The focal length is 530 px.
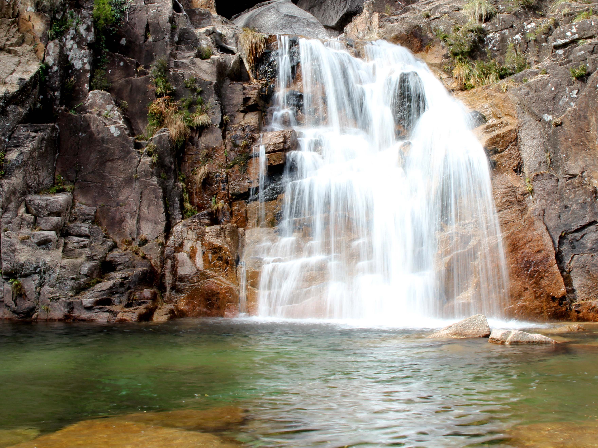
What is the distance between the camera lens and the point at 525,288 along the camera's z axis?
1084cm

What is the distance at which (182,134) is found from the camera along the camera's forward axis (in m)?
14.8

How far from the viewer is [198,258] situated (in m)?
12.6

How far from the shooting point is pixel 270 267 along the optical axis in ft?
40.4

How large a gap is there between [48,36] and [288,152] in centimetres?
723

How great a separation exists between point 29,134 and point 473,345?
11554 mm

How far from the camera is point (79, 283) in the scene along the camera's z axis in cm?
1193

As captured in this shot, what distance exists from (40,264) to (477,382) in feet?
32.9

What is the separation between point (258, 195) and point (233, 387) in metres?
8.81

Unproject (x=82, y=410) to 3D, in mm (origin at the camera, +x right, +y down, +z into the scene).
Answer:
(-1815, 1575, 4621)

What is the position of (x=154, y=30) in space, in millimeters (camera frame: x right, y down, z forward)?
(-4365, -5918, 16527)

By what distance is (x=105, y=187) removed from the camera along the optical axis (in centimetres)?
1370

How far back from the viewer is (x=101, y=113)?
14401mm

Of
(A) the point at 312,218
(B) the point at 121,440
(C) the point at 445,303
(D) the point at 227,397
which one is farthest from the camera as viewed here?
(A) the point at 312,218

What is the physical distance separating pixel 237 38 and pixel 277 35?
1680mm

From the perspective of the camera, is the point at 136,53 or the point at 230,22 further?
the point at 230,22

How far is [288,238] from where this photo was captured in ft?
42.4

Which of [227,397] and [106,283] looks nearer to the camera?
[227,397]

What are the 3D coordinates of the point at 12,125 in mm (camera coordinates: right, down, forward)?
(-6832, -2379, 13320)

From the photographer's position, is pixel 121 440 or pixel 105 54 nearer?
pixel 121 440

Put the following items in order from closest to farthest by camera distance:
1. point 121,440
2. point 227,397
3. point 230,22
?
point 121,440, point 227,397, point 230,22

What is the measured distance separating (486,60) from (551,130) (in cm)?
428

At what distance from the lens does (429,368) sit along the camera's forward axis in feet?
19.2
